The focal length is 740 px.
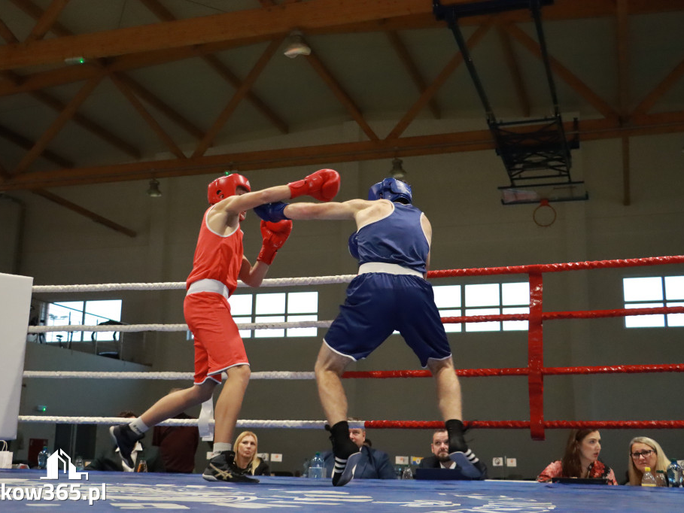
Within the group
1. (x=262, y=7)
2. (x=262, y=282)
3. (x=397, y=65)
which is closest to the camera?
(x=262, y=282)

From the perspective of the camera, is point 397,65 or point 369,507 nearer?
point 369,507

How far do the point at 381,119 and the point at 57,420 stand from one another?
9540 mm

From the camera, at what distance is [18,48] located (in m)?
7.22

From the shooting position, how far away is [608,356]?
10.9 metres

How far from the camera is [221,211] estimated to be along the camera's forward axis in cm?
299

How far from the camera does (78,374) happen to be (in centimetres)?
351

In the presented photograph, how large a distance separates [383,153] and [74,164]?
21.9ft

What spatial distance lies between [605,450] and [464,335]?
2.57 meters

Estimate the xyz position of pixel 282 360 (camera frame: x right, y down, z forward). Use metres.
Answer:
(-0.99, 1.73, 12.25)

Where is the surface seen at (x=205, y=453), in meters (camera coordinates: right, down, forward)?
(-2.28, 3.28, 12.24)

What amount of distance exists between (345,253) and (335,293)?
67 centimetres

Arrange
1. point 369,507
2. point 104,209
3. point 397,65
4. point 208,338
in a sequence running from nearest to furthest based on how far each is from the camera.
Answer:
point 369,507 → point 208,338 → point 397,65 → point 104,209

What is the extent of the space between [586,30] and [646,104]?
137cm

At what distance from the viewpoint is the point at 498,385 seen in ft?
36.7

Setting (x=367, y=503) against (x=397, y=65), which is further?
(x=397, y=65)

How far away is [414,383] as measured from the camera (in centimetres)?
1152

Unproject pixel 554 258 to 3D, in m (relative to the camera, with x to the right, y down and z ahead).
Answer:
(3.20, 0.03, 11.24)

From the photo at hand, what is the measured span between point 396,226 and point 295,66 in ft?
26.6

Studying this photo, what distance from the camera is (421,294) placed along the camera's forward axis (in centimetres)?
268

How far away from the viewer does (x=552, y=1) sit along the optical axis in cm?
557

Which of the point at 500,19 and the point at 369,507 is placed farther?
the point at 500,19

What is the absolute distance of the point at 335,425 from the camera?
2570 mm
